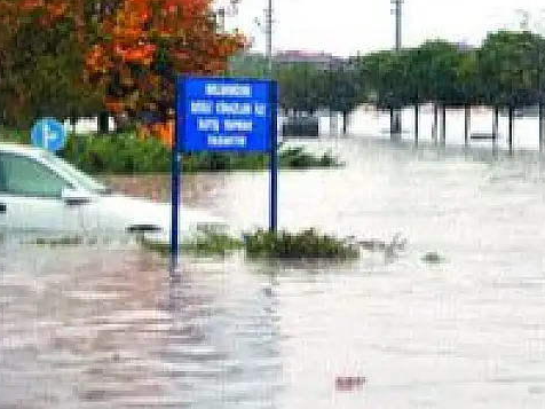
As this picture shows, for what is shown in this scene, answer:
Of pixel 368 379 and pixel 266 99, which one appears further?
pixel 266 99

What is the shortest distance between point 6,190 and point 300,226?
7.65m

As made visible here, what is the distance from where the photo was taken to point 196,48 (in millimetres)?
53585

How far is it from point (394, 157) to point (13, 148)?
4686 cm

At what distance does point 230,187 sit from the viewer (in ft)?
158

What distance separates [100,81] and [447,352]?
128ft

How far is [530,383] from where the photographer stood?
12.8 m

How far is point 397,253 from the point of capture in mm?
24533

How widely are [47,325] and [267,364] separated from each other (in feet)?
9.69

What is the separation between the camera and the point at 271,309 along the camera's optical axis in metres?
17.3

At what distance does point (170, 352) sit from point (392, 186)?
32962 mm

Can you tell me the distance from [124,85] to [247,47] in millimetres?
3621

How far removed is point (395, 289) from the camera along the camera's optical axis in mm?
19590

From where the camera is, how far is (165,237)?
25328 millimetres

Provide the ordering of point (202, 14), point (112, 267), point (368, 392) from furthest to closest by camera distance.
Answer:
point (202, 14)
point (112, 267)
point (368, 392)

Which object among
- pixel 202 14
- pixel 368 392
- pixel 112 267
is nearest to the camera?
pixel 368 392

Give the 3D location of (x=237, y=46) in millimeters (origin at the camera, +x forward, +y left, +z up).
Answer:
(54538, 831, 3761)

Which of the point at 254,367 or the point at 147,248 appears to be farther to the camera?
the point at 147,248

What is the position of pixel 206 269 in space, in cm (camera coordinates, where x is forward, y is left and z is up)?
(2130, 61, -61)

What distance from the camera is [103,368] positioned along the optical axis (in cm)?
1348

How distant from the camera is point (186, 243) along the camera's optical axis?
24.4 m

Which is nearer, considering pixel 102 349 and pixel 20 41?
pixel 102 349

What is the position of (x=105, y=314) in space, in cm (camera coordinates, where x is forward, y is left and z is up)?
(1696, 123, -81)
